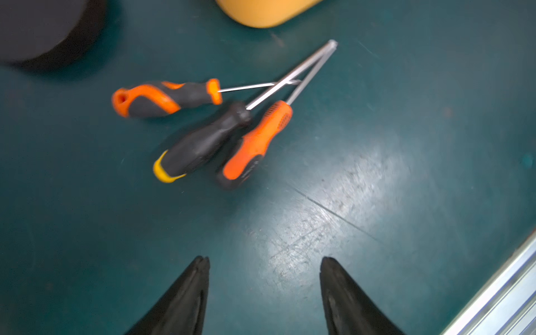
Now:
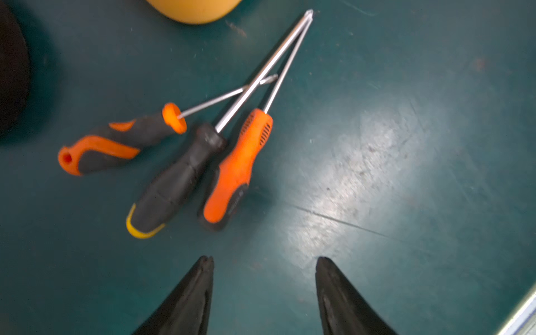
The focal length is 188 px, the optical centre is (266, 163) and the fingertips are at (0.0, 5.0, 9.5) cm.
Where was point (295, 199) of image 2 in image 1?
[295, 182]
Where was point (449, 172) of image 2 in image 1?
[417, 189]
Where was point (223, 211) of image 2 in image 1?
[240, 172]
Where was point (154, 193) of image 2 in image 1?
[187, 143]
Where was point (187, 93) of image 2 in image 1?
[226, 76]
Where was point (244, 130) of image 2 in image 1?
[268, 114]
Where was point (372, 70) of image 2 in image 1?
[371, 95]
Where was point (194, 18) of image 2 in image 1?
[248, 21]
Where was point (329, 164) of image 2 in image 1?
[327, 160]
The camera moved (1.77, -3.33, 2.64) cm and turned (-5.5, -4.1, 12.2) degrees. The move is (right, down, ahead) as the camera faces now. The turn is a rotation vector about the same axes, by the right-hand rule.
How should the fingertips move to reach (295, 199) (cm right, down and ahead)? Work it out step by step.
In image 1: (295, 182)
Lens distortion: small
Without the rotation = (295, 182) rotated by (5.5, 4.1, -12.2) degrees = (310, 156)
Shift in y = 156 - 199 = -43 px
Pixels from centre = 156 - 163 = -7 px
Depth = (focal length · move down - pixels from centre · move ahead) / shift = (188 · (-3.33) - (-7) · 2.64) / (-43) = (-626.04 - (-18.48)) / (-43) = -607.56 / (-43) = 14.1 cm
Right of the camera ≈ 2.2 cm
Down from the camera ≈ 2.5 cm
Offset = (right, down, depth) - fingertips = (2.2, 2.5, 14.1) - (0.0, 5.0, 9.5) = (2.2, -2.5, 4.6) cm
Between the fingers? no
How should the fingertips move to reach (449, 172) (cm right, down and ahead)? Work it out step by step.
In image 1: (417, 189)
Lens distortion: small
Without the rotation = (417, 189) rotated by (5.5, 4.1, -12.2) degrees = (441, 136)
Shift in y = 136 - 172 = -36 px
Pixels from centre = 136 - 163 = -27 px
Depth = (focal length · move down - pixels from centre · move ahead) / shift = (188 · (-3.33) - (-27) · 2.64) / (-36) = (-626.04 - (-71.28)) / (-36) = -554.76 / (-36) = 15.4 cm
Right of the camera ≈ 15.2 cm
Down from the camera ≈ 0.7 cm
Offset = (right, down, depth) - fingertips = (15.2, 0.7, 15.4) - (0.0, 5.0, 9.5) = (15.2, -4.3, 5.9) cm
Between the fingers? no
